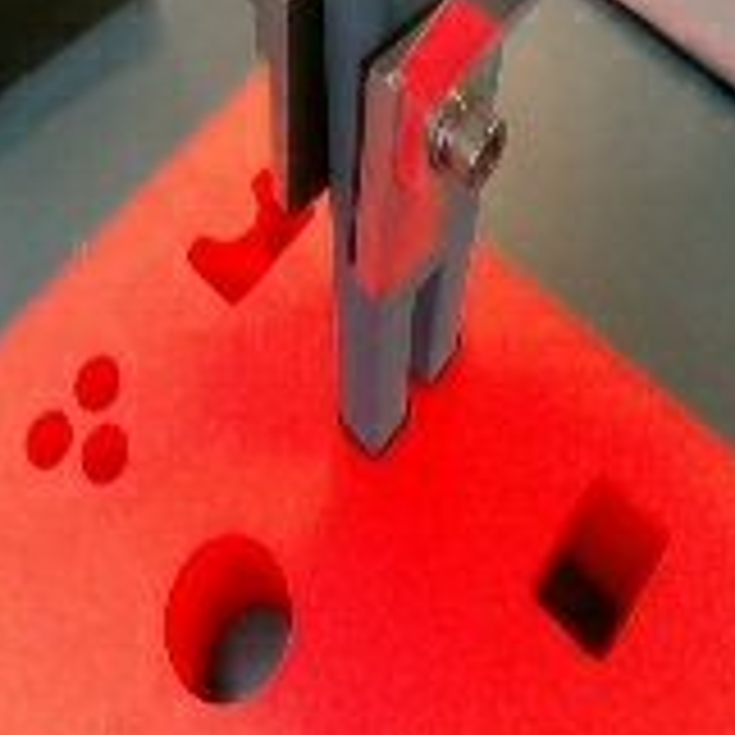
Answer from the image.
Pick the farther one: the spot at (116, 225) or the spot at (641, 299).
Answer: the spot at (641, 299)
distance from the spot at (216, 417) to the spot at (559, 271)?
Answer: about 15.3 centimetres
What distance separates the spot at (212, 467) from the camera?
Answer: about 21.3 centimetres
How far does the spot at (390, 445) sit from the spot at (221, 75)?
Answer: about 20.7 centimetres
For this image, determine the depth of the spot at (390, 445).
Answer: about 21.3 centimetres
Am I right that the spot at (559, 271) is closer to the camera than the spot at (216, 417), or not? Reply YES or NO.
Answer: NO
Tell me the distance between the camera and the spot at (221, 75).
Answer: about 35.4 centimetres
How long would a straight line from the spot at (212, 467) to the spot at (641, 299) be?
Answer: about 17.9 centimetres
